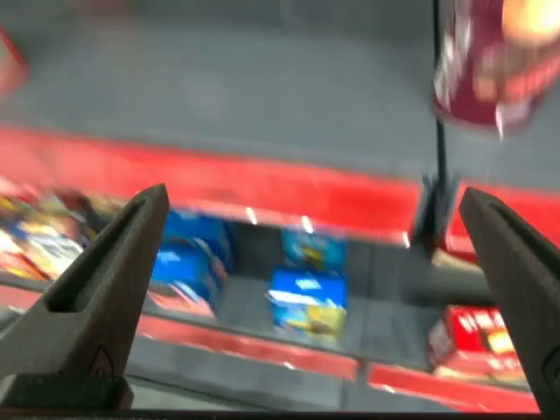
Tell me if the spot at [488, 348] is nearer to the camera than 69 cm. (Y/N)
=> Y.
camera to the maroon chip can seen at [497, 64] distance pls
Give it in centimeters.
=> 20.5 cm.
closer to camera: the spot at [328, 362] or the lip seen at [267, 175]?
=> The lip seen at [267, 175] is closer to the camera.
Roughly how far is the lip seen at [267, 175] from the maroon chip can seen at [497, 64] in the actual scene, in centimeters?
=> Around 14.7 cm.
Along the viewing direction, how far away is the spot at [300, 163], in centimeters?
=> Roughly 24.3 cm.
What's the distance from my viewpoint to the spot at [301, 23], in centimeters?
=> Approximately 33.1 cm.
